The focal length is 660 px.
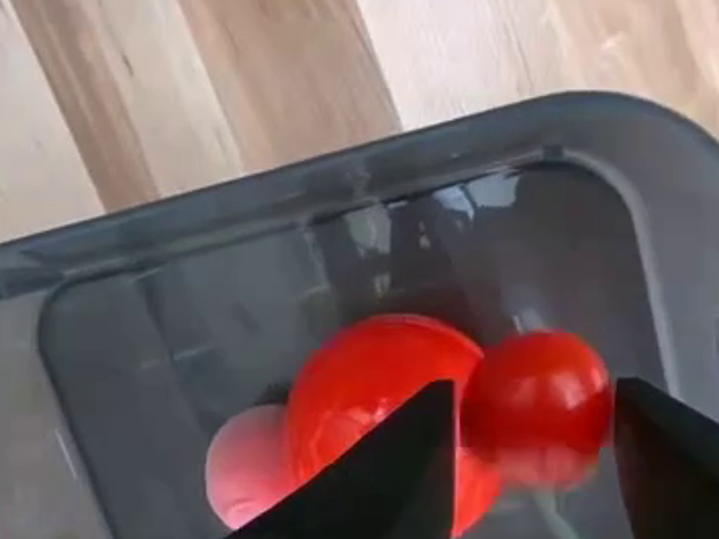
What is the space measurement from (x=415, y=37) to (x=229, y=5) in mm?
49

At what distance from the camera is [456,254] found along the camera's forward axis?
0.174 m

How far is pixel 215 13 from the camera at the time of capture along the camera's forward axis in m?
0.181

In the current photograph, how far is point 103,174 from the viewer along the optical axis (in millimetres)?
199

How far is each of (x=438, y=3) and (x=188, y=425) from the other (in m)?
0.139

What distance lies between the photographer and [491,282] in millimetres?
173

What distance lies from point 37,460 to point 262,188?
0.381 ft

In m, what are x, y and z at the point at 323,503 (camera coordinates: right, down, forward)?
(-0.003, 0.023, 0.067)

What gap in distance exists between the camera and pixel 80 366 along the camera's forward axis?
8.40 inches

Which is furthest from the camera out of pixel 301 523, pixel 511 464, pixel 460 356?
pixel 460 356

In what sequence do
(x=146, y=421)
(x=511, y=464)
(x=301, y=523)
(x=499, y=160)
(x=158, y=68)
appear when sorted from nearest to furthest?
(x=301, y=523) → (x=511, y=464) → (x=499, y=160) → (x=158, y=68) → (x=146, y=421)

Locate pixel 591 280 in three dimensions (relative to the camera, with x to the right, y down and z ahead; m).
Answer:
(0.060, 0.003, 0.165)

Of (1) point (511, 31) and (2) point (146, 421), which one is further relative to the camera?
(2) point (146, 421)

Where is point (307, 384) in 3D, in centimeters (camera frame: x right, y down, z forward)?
(-1.1, 2.6, 15.1)

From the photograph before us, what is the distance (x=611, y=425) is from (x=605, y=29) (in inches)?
4.05

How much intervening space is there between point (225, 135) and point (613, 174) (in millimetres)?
103

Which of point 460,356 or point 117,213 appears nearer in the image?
point 460,356

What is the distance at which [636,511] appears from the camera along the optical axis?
0.087 m

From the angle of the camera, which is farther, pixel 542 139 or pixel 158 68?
pixel 158 68

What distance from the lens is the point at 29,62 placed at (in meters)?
0.199

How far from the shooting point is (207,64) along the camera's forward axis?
185 mm

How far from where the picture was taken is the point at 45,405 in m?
0.218

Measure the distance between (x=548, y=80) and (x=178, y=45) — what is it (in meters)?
0.097
